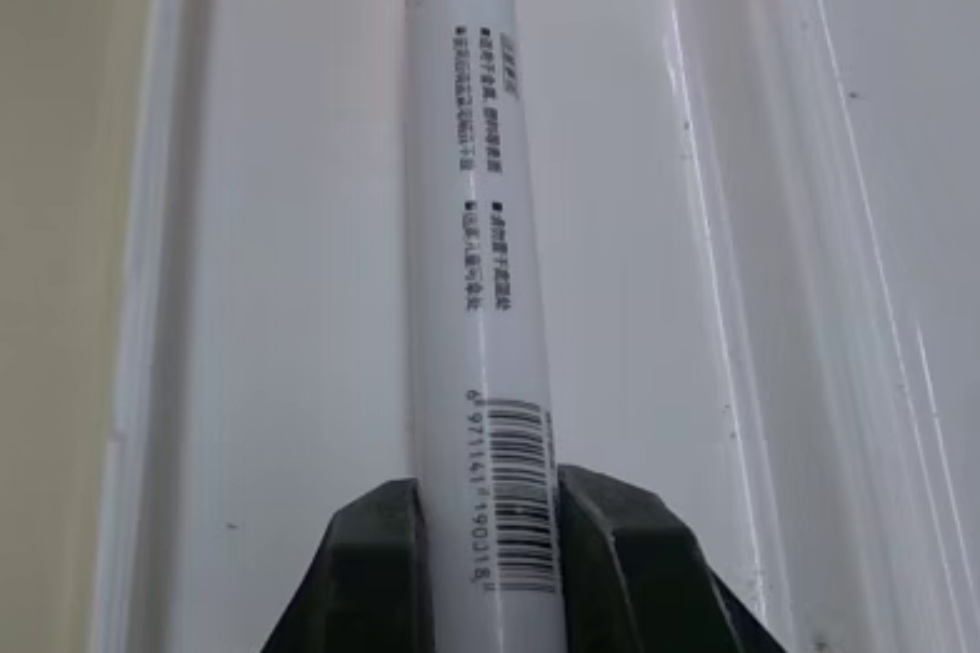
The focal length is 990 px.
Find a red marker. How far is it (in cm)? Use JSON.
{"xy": [486, 446], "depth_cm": 9.4}
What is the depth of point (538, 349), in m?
0.103
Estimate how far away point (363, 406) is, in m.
0.122
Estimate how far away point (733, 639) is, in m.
0.069
